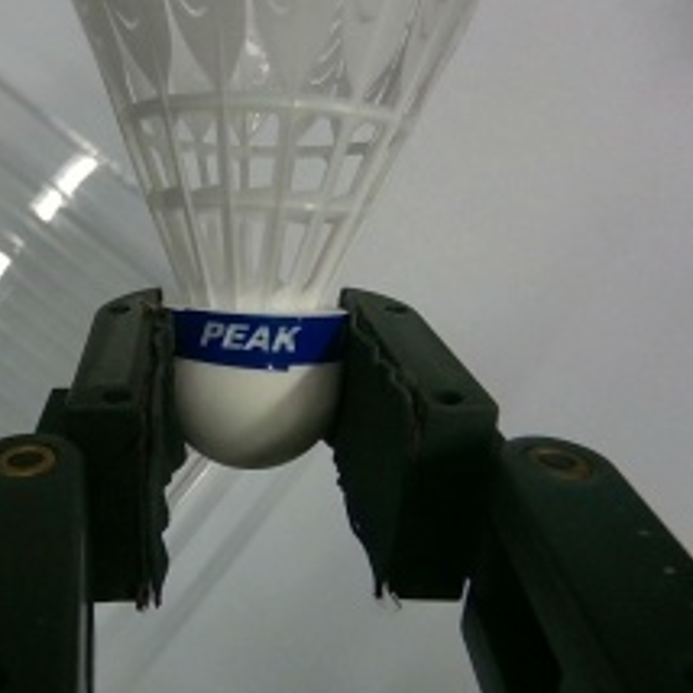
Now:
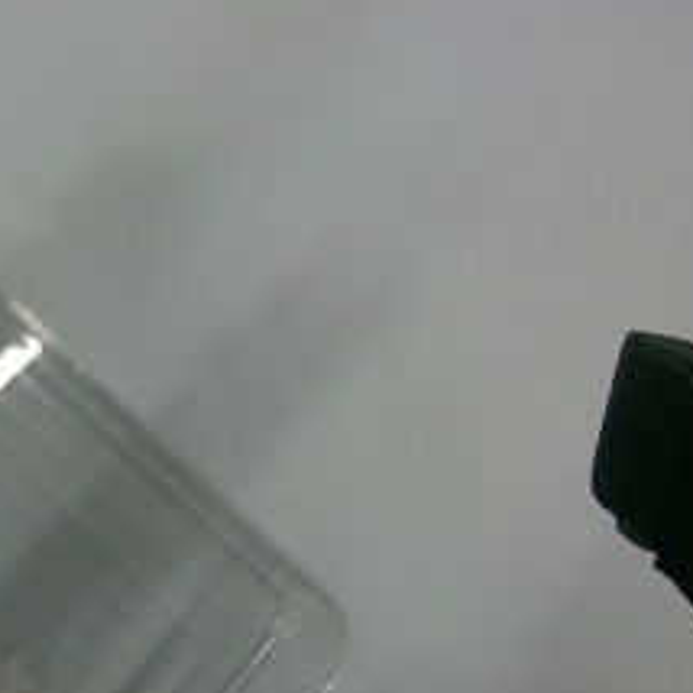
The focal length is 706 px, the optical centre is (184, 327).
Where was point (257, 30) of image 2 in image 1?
out of view
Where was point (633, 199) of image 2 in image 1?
[526, 47]
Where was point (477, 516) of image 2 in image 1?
[402, 296]
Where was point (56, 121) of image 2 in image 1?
out of view
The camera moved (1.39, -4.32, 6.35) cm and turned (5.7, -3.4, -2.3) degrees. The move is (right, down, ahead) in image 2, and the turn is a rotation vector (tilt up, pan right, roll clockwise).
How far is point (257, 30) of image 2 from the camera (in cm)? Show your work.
In image 1: out of view, so can't triangulate
Depth ≈ 29.1 cm
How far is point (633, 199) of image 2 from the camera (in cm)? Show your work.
In image 1: (526, 47)
Lens distortion: small
Corrected for the turn = (526, 47) rotated by (-5.7, 3.4, 2.3) degrees = (577, 133)
Parallax in y = 133 - 199 = -66 px
Pixels from centre = 133 - 327 = -194 px
Depth = (focal length × move down - pixels from centre × move ahead) / parallax = (706 × (-4.32) - (-194) × 6.35) / (-66) = (-3049.92 - (-1231.9)) / (-66) = -1818.02 / (-66) = 27.5 cm
